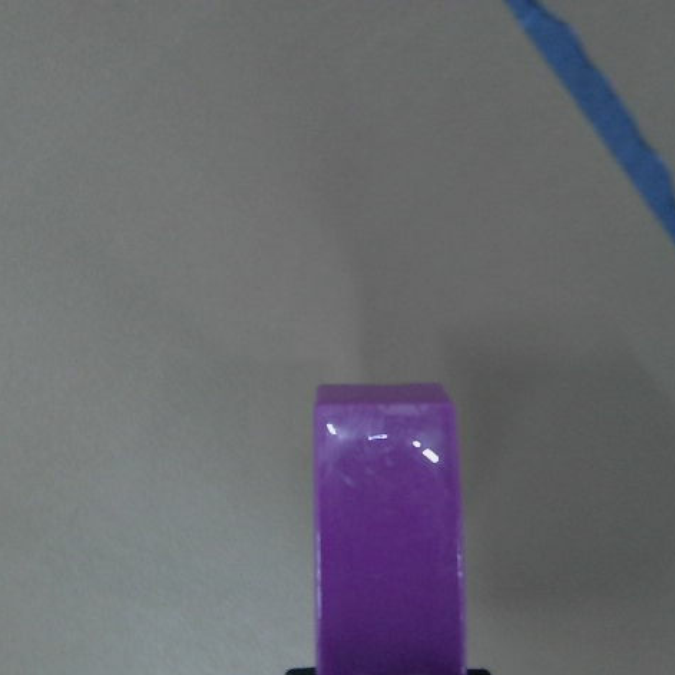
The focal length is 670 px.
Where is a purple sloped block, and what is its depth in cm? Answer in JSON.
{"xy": [390, 598], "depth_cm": 13.8}
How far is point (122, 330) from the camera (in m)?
0.198
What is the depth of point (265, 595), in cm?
22.2
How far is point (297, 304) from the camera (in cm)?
19.6
